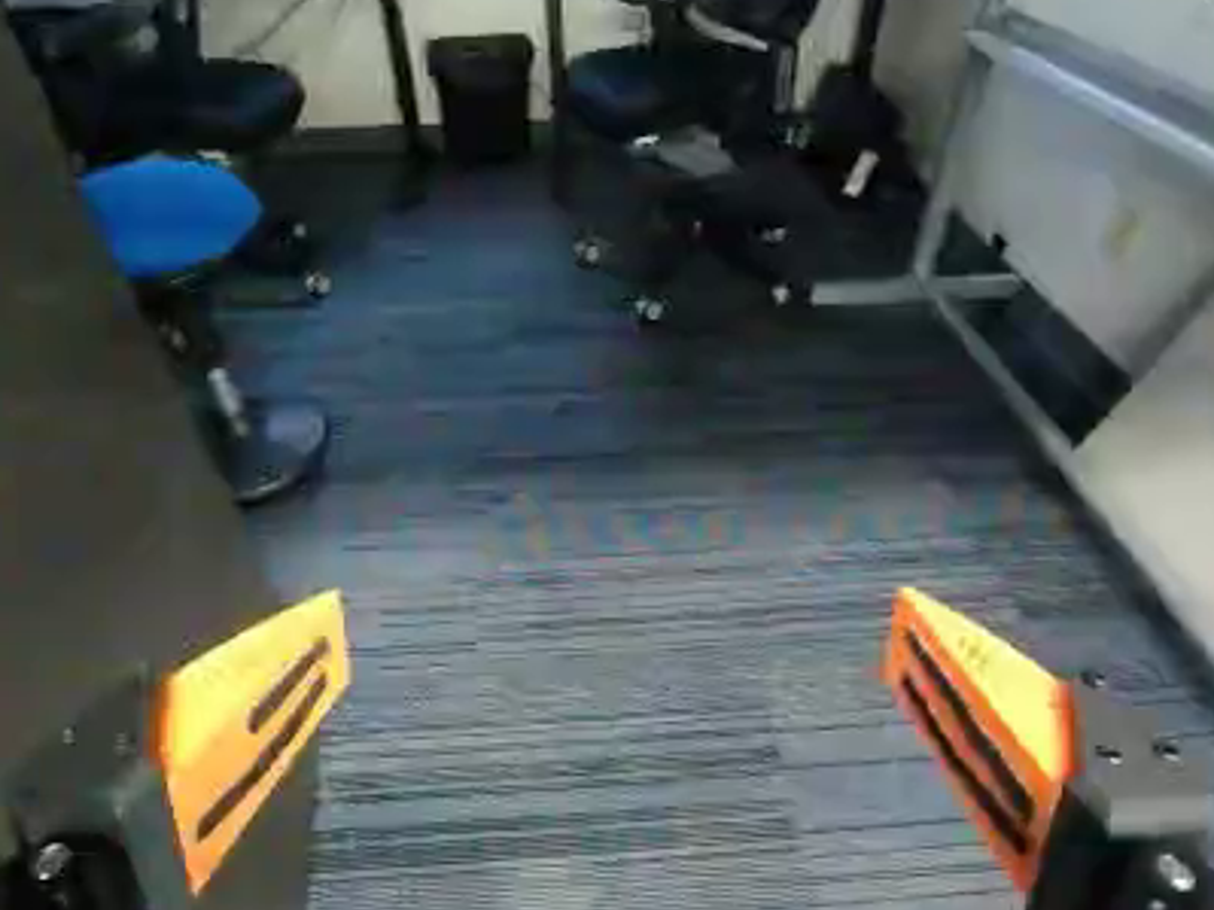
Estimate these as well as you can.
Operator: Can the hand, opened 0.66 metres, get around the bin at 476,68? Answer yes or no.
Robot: Yes
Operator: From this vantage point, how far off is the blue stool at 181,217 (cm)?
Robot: 109.6 centimetres
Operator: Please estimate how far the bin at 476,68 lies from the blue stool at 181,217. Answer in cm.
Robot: 166.7 centimetres
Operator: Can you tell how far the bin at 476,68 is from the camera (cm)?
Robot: 245.9 centimetres
